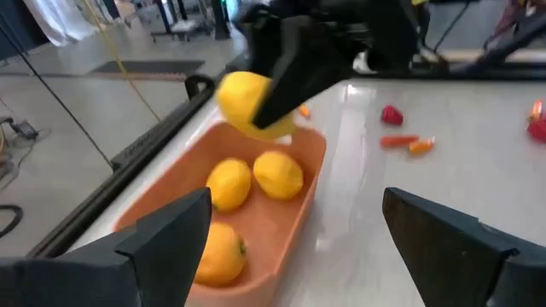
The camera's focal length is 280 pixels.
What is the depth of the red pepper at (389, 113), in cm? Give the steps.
Real size ≈ 3.1 cm
Edges: (382, 112), (402, 117)
Size in the image = √((402 − 382)² + (117 − 112)²) = 21 px
Depth = focal length × real size ÷ size in the image = 280 × 3.1 ÷ 21 = 41.3 cm
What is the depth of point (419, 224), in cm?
8.6
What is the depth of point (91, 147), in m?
2.093
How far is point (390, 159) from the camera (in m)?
0.378
